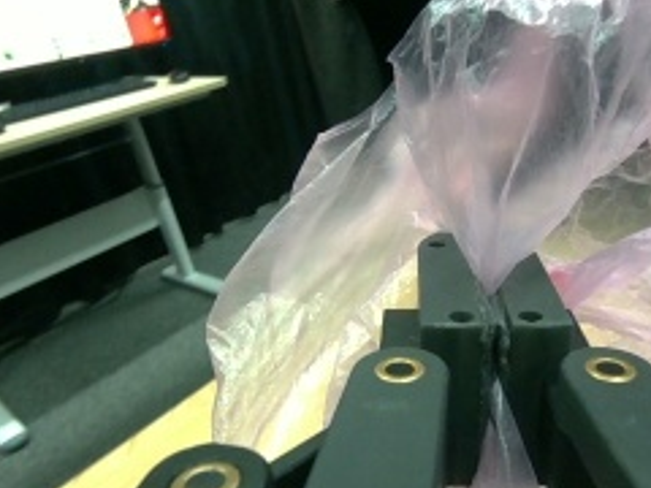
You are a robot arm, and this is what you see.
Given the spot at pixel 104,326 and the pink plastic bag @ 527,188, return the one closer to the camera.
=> Closer: the pink plastic bag @ 527,188
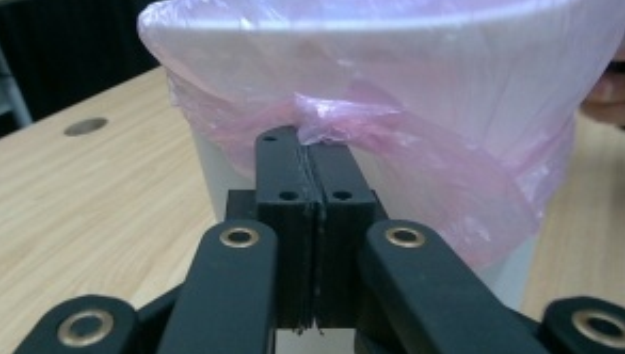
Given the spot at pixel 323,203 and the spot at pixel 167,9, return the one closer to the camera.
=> Closer: the spot at pixel 323,203
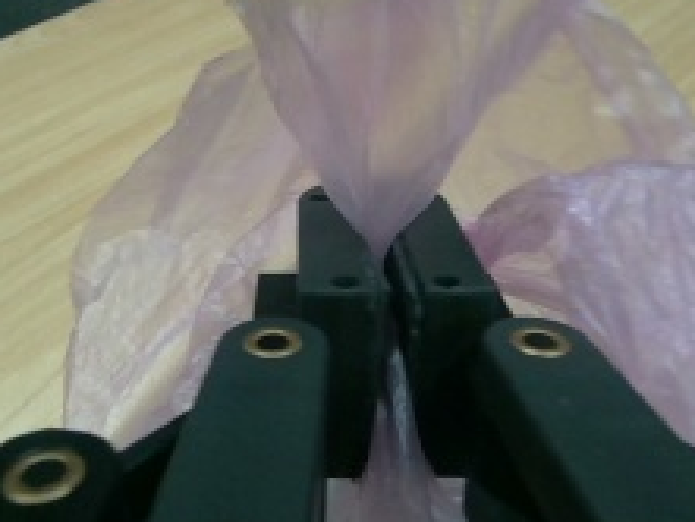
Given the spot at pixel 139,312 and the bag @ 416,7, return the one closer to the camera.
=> Closer: the bag @ 416,7
